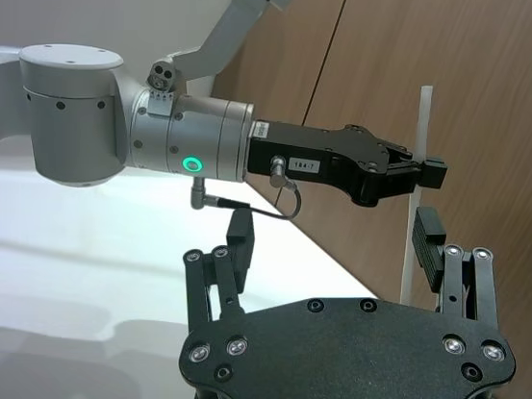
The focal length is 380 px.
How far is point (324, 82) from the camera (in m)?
0.780
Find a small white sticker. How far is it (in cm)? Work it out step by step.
Location: (306, 165)
Edges: (289, 163), (319, 167)
Apparent span = √((319 - 289)² + (167 - 163)²) = 30 px
Real span ≈ 2.0 cm
Depth = focal length · real span / apparent span = 380 · 2.0 / 30 = 25.3 cm
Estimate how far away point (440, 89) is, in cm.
55.2
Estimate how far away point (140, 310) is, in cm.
43.1
